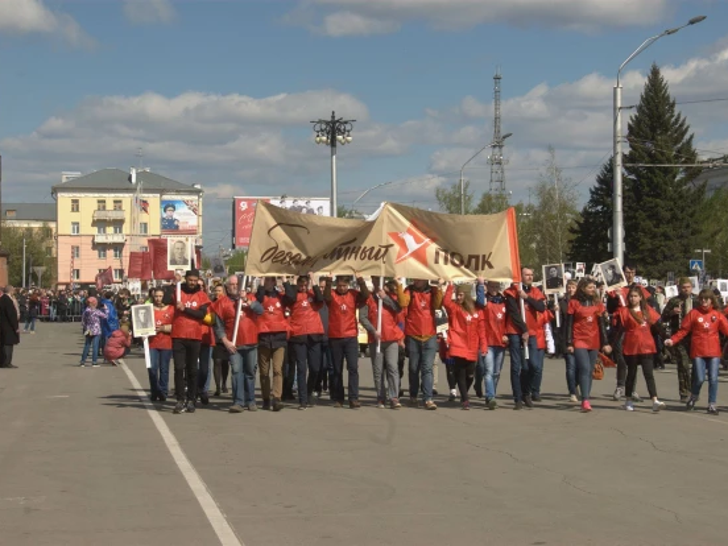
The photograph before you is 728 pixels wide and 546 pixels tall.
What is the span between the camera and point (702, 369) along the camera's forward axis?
15.5m

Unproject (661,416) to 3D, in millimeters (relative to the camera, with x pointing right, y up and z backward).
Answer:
(3929, -1890, -14884)

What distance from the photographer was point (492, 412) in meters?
15.4

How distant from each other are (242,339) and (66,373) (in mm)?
9293

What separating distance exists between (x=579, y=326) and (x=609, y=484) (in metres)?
5.93

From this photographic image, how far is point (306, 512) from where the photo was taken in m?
8.48

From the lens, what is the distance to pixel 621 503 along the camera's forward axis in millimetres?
8911

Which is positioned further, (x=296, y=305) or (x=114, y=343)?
(x=114, y=343)

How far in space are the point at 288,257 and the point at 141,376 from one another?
25.2ft

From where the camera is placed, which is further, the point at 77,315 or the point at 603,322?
the point at 77,315

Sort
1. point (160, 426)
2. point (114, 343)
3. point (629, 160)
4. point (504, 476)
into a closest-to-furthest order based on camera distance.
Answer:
point (504, 476), point (160, 426), point (114, 343), point (629, 160)

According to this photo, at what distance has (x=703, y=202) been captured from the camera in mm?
72677

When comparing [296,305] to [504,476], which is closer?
[504,476]

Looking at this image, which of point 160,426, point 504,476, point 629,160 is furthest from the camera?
point 629,160

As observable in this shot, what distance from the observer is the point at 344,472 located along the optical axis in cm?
1031

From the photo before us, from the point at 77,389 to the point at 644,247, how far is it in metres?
53.2

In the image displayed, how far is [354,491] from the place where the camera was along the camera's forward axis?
30.8 feet

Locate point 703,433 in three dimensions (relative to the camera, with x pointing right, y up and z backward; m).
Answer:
(3.98, -1.88, -13.20)

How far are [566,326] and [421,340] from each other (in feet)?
6.88

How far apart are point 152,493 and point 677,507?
4176mm

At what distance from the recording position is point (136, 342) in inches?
1145

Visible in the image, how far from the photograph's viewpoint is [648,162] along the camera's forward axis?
6735cm

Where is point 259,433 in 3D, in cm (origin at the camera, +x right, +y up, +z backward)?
(-121, -186, -1304)
